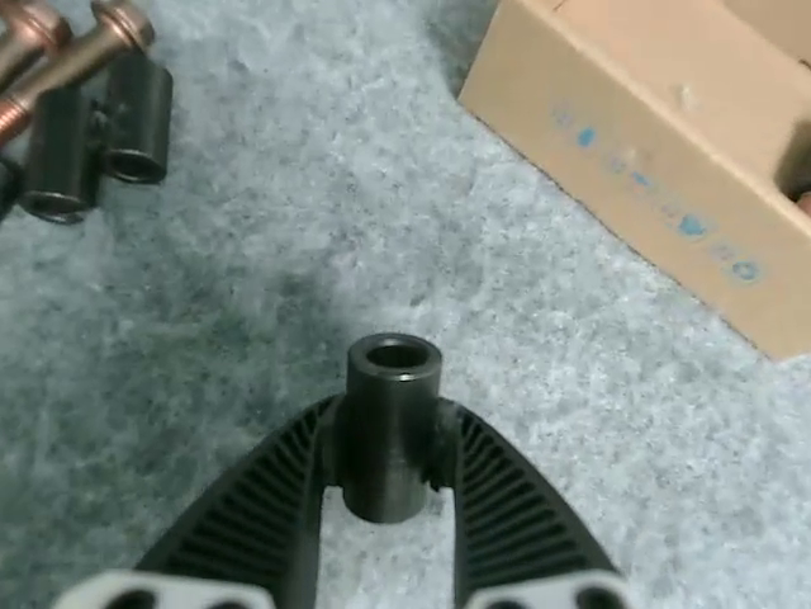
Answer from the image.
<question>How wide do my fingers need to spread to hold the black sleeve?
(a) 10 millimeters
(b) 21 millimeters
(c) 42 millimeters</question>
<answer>(b) 21 millimeters</answer>
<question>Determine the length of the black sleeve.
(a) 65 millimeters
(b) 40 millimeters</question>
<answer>(b) 40 millimeters</answer>
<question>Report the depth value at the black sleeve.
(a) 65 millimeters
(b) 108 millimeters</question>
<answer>(b) 108 millimeters</answer>
